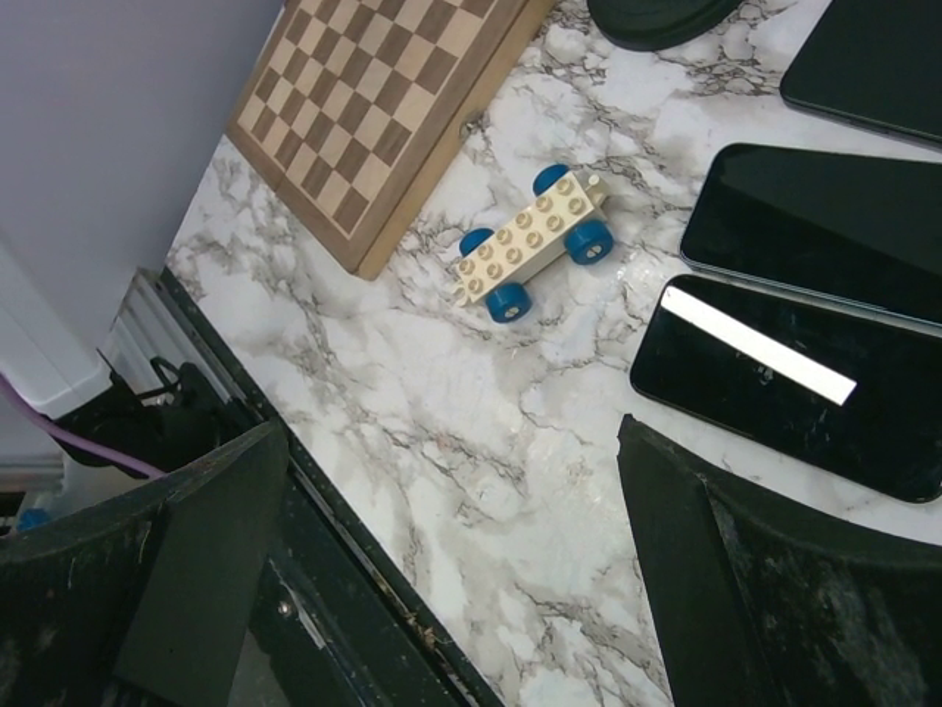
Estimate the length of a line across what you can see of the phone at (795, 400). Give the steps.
Actual size ≈ 7.1 cm
Edges: (779, 451), (826, 309)
Apparent size = √((826 − 779)² + (451 − 309)²) = 150 px
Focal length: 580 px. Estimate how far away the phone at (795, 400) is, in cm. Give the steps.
Distance = focal length × actual size / apparent size = 580 × 7.1 / 150 = 27.5 cm
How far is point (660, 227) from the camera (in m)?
0.335
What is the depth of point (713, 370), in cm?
29.9
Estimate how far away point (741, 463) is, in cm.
29.1
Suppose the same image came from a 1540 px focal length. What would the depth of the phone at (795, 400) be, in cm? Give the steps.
Distance = focal length × actual size / apparent size = 1540 × 7.1 / 150 = 72.9 cm
